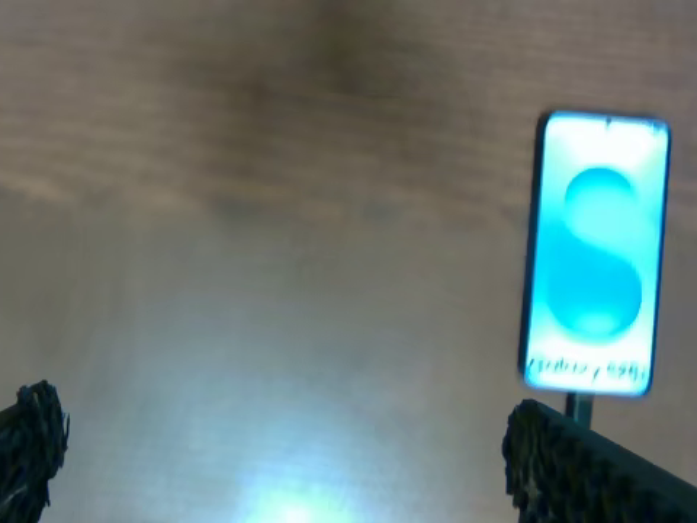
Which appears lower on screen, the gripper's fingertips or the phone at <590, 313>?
The gripper's fingertips are lower in the image.
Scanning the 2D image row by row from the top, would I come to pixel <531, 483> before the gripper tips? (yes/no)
No.
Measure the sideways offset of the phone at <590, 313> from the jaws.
For the phone at <590, 313>: 0.174 metres to the right.
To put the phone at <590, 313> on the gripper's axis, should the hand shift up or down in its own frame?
In the tool frame, the vertical direction toward the phone at <590, 313> is down.
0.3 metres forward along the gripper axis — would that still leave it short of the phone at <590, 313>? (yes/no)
no
